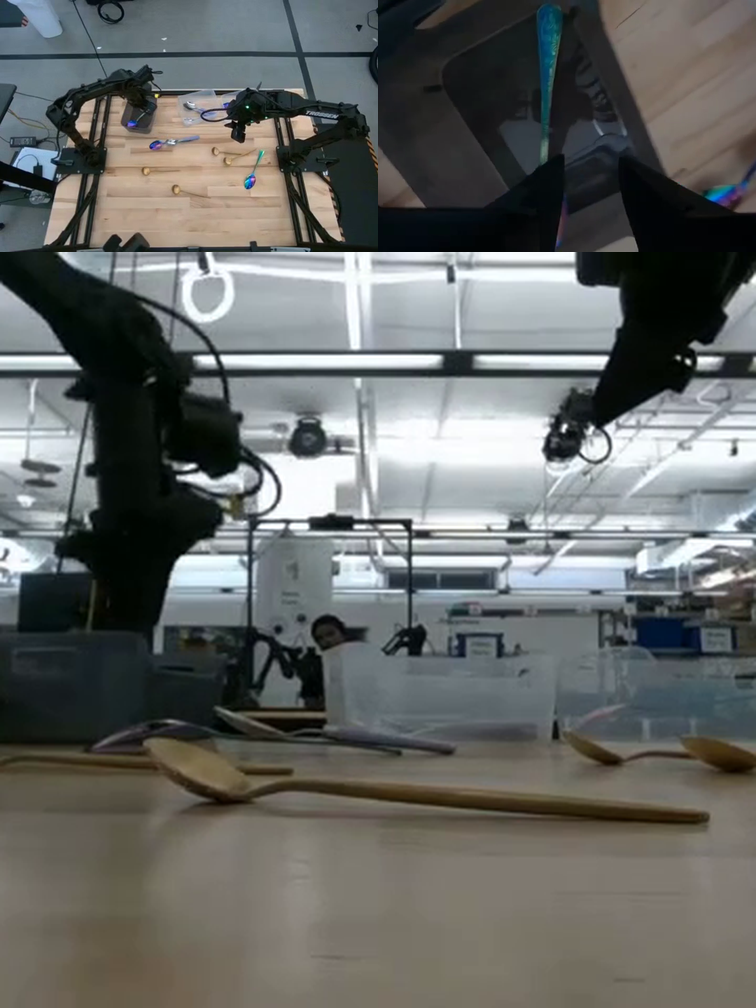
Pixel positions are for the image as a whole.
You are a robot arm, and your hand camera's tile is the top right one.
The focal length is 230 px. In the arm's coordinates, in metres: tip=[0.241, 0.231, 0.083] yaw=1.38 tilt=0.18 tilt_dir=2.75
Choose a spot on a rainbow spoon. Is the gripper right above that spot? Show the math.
Rainbow spoon: at (547, 77)
Spot straight below the gripper: (582, 130)
Error right in the image ≈ -0.029 m
Error up in the image ≈ 0.046 m
Image right, in the arm's axes = (cos(yaw), sin(yaw)) = (cos(1.38), sin(1.38)) = (0.190, 0.982)
Image up, in the arm's axes = (-sin(yaw), cos(yaw)) = (-0.982, 0.190)
Move = error right · image right + error up · image up = -0.029 · (0.190, 0.982) + 0.046 · (-0.982, 0.190) = (-0.051, -0.020) m
Target = tip + move = (0.241, 0.231) + (-0.051, -0.020) = (0.190, 0.211) m
Distance to move = √((-0.051)² + (-0.020)²) = 0.055 m
Lined up (within 0.02 m)? 0.055 ≥ 0.02, so no
